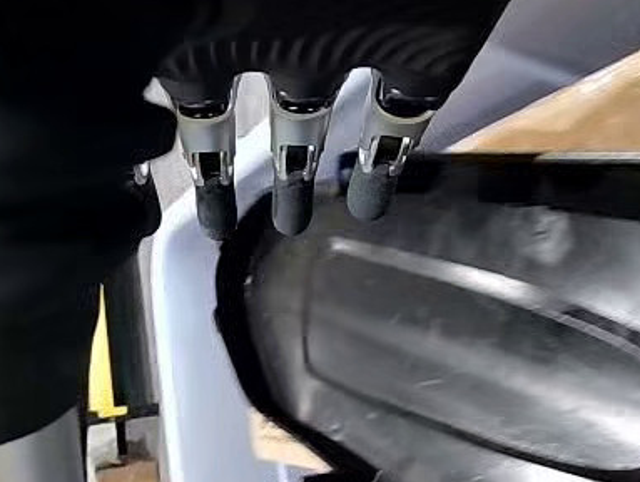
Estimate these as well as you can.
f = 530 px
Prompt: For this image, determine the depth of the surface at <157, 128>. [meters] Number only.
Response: 0.064

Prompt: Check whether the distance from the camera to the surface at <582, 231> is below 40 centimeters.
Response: yes

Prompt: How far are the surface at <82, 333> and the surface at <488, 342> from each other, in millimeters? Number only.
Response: 139

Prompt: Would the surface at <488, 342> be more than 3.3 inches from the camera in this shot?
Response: yes

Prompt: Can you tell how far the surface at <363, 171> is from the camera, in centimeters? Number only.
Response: 15.0

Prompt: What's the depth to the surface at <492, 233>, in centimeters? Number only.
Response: 17.8

